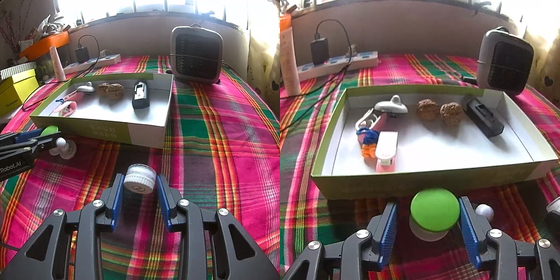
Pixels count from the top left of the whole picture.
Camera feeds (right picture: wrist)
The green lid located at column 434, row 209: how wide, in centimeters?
Roughly 3.2 cm.
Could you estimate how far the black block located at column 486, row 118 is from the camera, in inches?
Estimated at 8.1 in.
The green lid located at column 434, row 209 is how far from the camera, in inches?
The green lid located at column 434, row 209 sits about 4.1 in away.
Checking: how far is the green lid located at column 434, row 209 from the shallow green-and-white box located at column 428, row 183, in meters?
About 0.028 m, straight-line.
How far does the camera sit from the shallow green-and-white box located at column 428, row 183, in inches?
Approximately 5.1 in.
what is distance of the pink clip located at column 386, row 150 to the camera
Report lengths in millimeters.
Its depth is about 140 mm.
